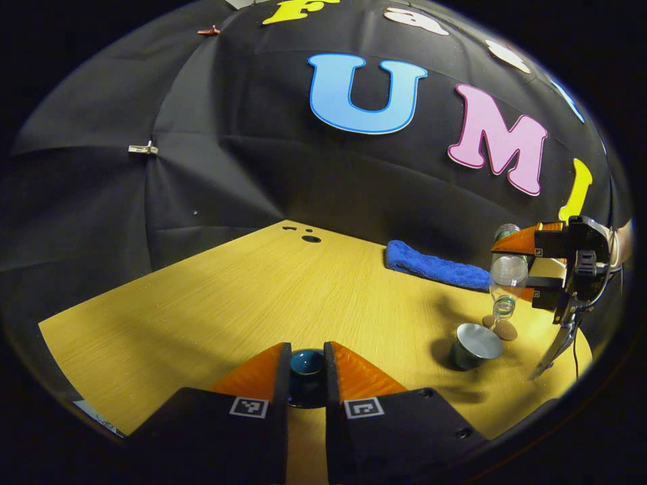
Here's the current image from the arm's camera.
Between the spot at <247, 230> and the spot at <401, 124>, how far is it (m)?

0.622

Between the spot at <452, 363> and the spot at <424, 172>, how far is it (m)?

0.513

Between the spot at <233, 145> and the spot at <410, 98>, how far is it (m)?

0.564

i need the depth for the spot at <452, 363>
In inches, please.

7.8

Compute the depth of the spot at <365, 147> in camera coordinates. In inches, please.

20.9

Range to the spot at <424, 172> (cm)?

51.7

